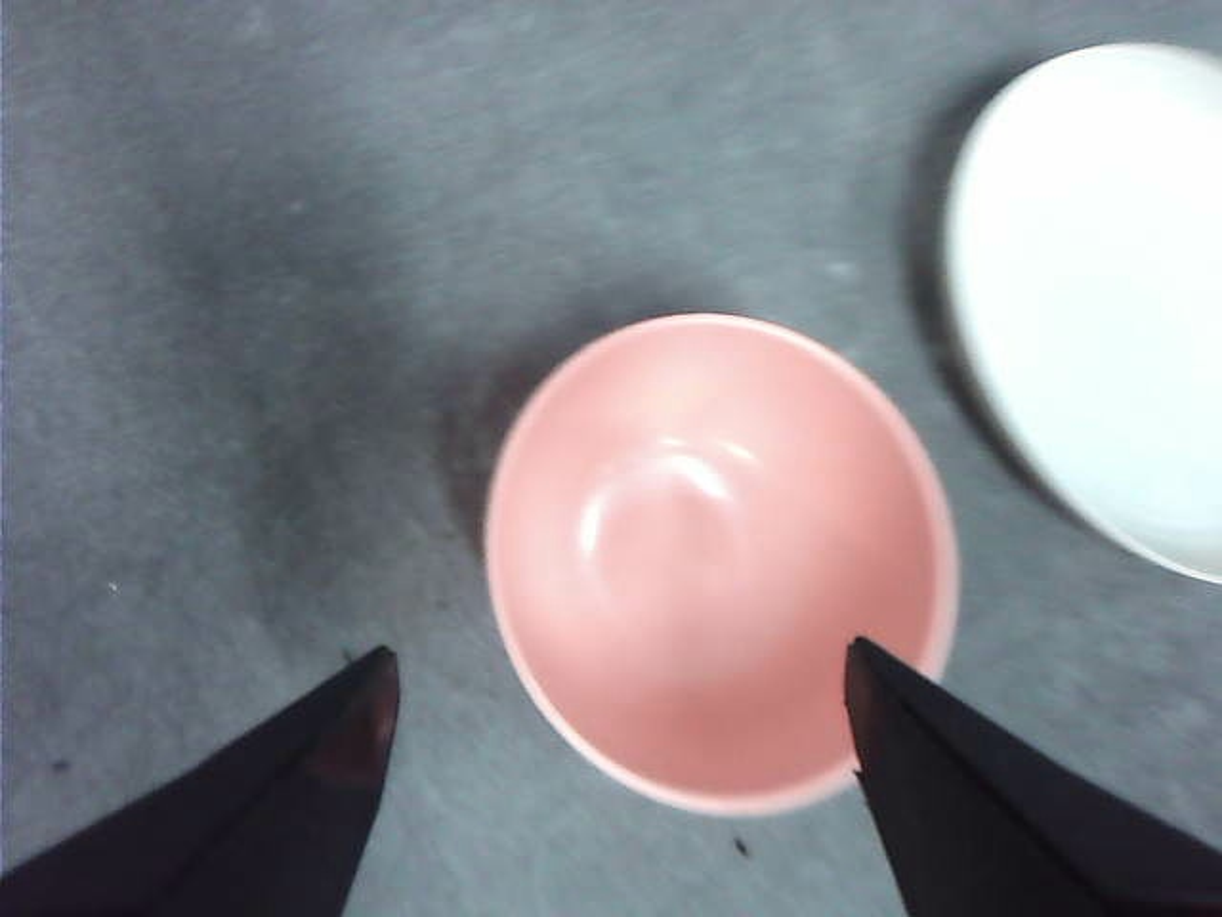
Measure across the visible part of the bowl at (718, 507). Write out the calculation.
True size: about 12.1 cm
Edge pixels: (565, 736), (866, 378)
Size in the image = sqrt((866 - 565)^2 + (736 - 378)^2) = 468 px
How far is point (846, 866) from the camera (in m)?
0.263
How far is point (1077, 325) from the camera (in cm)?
31.7
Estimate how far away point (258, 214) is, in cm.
26.4
